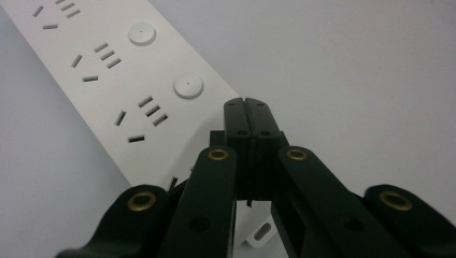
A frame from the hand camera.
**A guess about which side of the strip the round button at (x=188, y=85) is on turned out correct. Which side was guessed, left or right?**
right

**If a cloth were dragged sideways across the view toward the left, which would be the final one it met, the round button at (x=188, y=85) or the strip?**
the strip

